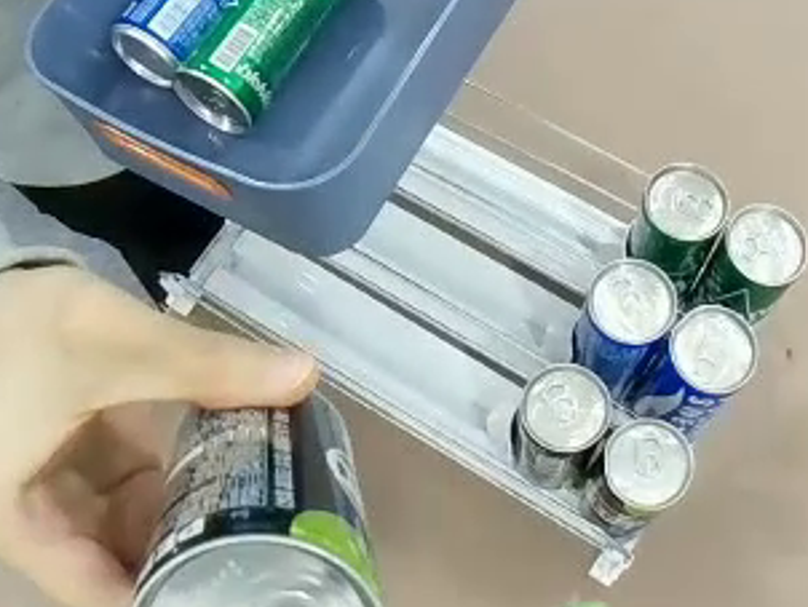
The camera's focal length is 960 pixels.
If you trim the photo inward from its left edge, which gets cut off first, the green can at pixel 228,81 or the blue can at pixel 627,316? the green can
If the goal is to get the blue can at pixel 627,316 farther from the photo's vertical midline, should I tap its left or right side? left
If air were blown at the green can at pixel 228,81 from the photo's middle outward, which way would the green can at pixel 228,81 be pushed, left or right? left
